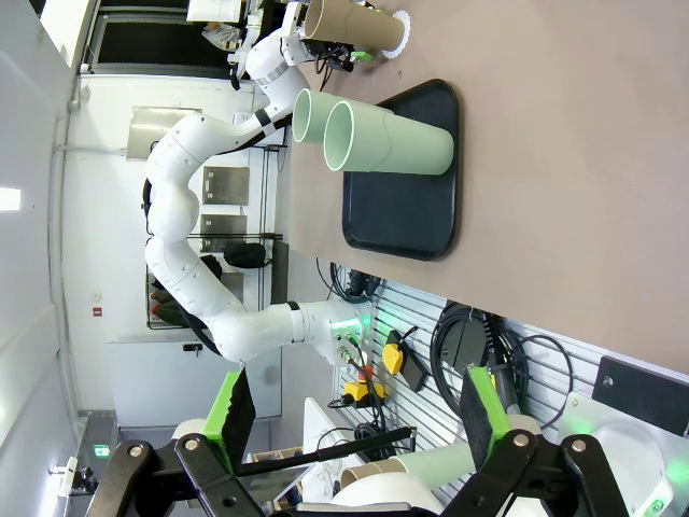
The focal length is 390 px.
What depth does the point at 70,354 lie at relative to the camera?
3.48m

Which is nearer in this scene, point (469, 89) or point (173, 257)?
point (469, 89)

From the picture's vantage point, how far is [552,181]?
358mm

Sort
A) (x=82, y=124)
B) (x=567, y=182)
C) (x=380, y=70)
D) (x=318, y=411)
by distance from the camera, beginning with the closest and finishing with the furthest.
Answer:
(x=567, y=182) → (x=380, y=70) → (x=318, y=411) → (x=82, y=124)

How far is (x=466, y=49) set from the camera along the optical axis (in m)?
0.45

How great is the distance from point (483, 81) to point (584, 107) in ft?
0.52

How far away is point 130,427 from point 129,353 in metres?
0.90

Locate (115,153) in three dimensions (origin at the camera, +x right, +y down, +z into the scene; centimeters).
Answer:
(-241.3, -120.0, 344.7)

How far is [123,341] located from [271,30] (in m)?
3.48

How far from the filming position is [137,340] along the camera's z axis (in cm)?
384.3

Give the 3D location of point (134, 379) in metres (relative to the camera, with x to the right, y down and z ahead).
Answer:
(-2.270, 1.198, 3.611)

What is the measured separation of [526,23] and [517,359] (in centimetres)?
48.4

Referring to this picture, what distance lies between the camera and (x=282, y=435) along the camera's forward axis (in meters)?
4.53

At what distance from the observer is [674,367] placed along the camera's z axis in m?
0.23

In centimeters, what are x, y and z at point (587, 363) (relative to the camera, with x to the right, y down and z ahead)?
(33.3, 13.2, 45.1)

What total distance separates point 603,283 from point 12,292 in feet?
11.14

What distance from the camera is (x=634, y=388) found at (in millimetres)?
363

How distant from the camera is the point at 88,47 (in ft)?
10.55

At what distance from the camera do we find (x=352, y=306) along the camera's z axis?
1.03m

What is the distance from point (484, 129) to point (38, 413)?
3855 millimetres

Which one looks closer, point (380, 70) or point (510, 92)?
point (510, 92)

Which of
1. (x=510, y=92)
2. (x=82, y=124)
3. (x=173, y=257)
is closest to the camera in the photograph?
(x=510, y=92)

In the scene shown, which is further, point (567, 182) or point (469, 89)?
point (469, 89)
